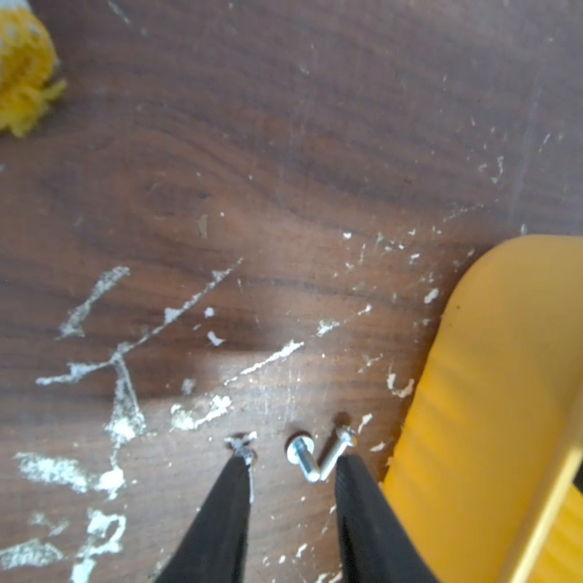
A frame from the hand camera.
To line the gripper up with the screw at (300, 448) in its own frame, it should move 0.5 cm right and 2.7 cm down.
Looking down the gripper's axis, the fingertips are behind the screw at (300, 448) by 2.9 cm.
